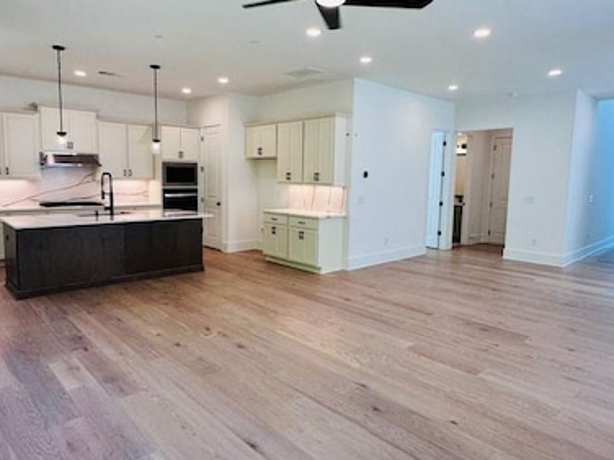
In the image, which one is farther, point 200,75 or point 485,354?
point 200,75

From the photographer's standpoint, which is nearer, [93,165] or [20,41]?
[20,41]

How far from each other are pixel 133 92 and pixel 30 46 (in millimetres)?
2820

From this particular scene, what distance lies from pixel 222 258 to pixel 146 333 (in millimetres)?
3480

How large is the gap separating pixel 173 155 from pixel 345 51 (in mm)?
4200

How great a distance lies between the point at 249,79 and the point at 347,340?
4.33 meters

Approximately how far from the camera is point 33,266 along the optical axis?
15.7 ft

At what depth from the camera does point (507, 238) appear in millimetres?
7912

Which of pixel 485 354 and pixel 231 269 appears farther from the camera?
pixel 231 269

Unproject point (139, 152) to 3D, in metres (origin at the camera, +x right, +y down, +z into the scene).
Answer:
(-2.99, -1.39, 7.52)

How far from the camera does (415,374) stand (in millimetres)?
3277

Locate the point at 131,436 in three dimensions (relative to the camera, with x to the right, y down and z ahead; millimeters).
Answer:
(-991, 1157, 2417)

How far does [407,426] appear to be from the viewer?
2.62m

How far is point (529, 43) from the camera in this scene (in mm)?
4546

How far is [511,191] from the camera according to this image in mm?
7780

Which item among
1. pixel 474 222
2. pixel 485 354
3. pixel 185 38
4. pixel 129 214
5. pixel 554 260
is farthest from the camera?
pixel 474 222

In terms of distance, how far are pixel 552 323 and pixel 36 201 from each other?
7.34 m

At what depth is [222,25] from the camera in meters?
4.05

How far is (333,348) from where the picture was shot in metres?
3.71

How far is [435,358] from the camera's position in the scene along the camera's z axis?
3570 millimetres

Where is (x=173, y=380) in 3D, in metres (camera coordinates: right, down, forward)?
(-0.94, 1.06, 3.02)

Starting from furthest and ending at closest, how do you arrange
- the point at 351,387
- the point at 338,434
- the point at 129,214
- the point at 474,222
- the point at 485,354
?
the point at 474,222, the point at 129,214, the point at 485,354, the point at 351,387, the point at 338,434

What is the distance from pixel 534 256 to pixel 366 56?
15.6 feet
